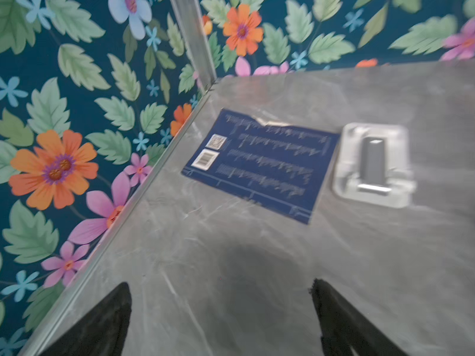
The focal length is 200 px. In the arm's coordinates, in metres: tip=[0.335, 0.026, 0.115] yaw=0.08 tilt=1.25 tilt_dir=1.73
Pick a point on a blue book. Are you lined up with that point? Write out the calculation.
Blue book: pixel (263, 161)
Where the gripper would land, going straight down: (250, 335)
Gap right in the picture: about 0.036 m
Gap up in the picture: about 0.174 m
Picture right, in the arm's axes = (cos(yaw), sin(yaw)) = (cos(0.08), sin(0.08)) = (0.997, 0.080)
Picture up, in the arm's axes = (-sin(yaw), cos(yaw)) = (-0.080, 0.997)
Move = gap right * picture right + gap up * picture up = 0.036 * (0.997, 0.080) + 0.174 * (-0.080, 0.997) = (0.022, 0.176) m
Goal = tip + move = (0.335, 0.026) + (0.022, 0.176) = (0.357, 0.202) m
Distance to move = sqrt(0.022^2 + 0.176^2) = 0.177 m
Lined up (within 0.02 m)? 0.177 >= 0.02, so no
